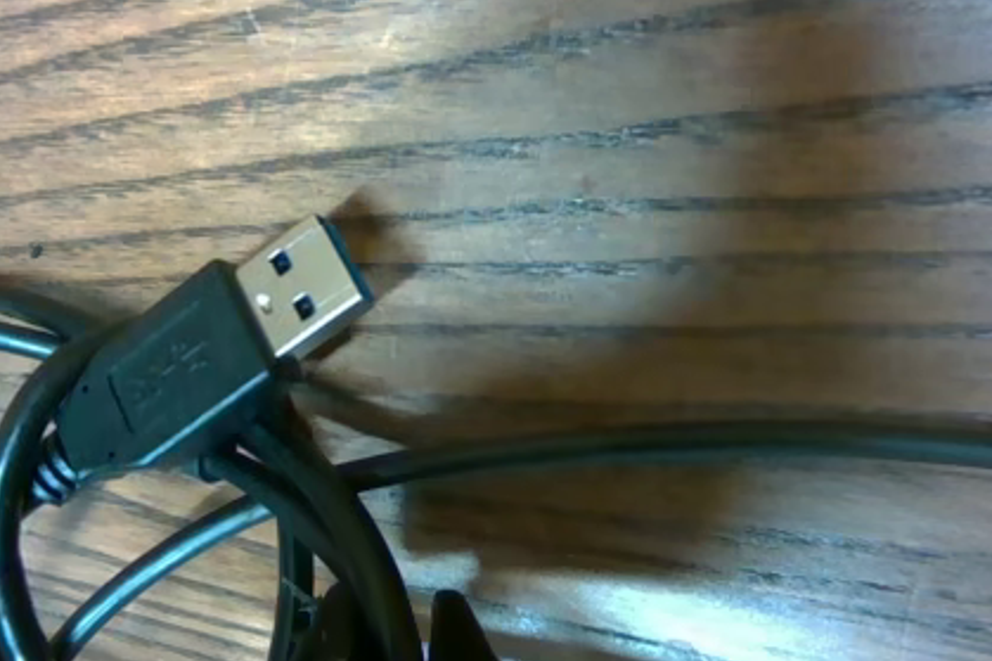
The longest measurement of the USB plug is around 4.1 centimetres.
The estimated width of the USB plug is 1.7 centimetres.
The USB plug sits 8.4 centimetres from the camera.
